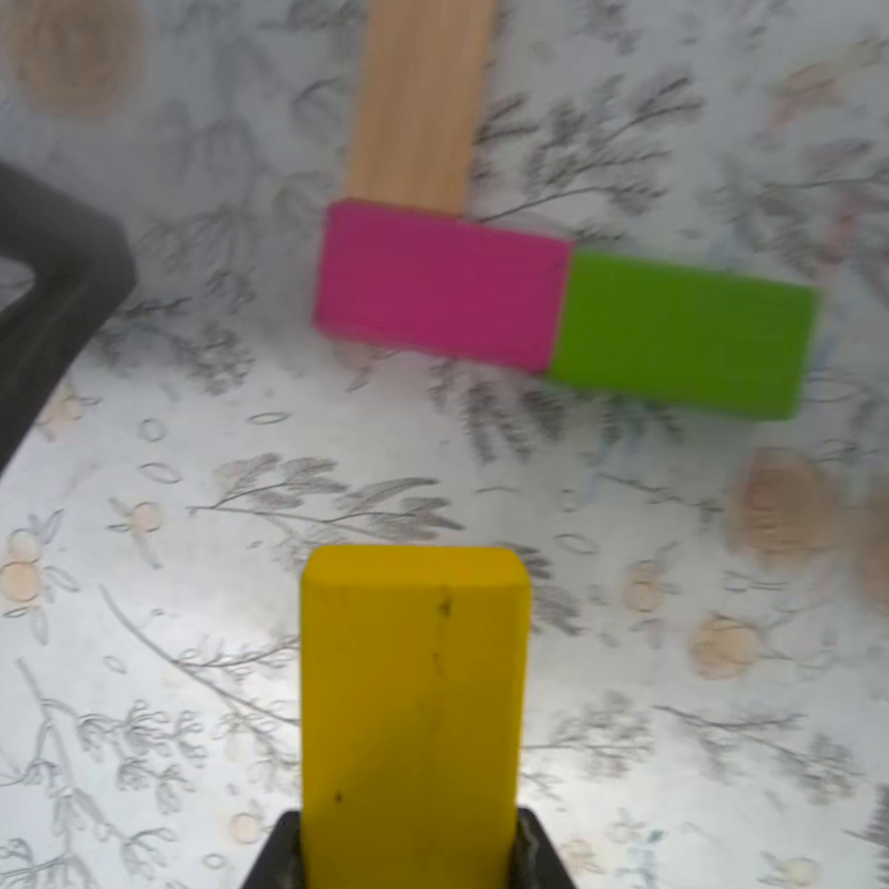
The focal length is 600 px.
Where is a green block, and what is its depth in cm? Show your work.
Position in the image: (670, 332)
Endpoints: (562, 313), (805, 357)
Size in pixels = √((805 − 562)² + (357 − 313)²) = 247 px
Physical size ≈ 5.9 cm
Distance from the camera = focal length × physical size / size in pixels = 600 × 5.9 / 247 = 14.3 cm
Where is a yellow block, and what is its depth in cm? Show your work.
Position in the image: (417, 619)
Endpoints: (303, 789), (515, 789)
Size in pixels = 515 − 303 = 212 px
Physical size ≈ 2.9 cm
Distance from the camera = focal length × physical size / size in pixels = 600 × 2.9 / 212 = 8.2 cm
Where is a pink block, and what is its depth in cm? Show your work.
Position in the image: (434, 284)
Endpoints: (320, 264), (560, 307)
Size in pixels = √((560 − 320)² + (307 − 264)²) = 244 px
Physical size ≈ 5.9 cm
Distance from the camera = focal length × physical size / size in pixels = 600 × 5.9 / 244 = 14.5 cm
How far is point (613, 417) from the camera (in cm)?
16.2
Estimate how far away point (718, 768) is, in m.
0.168
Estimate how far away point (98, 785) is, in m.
0.176
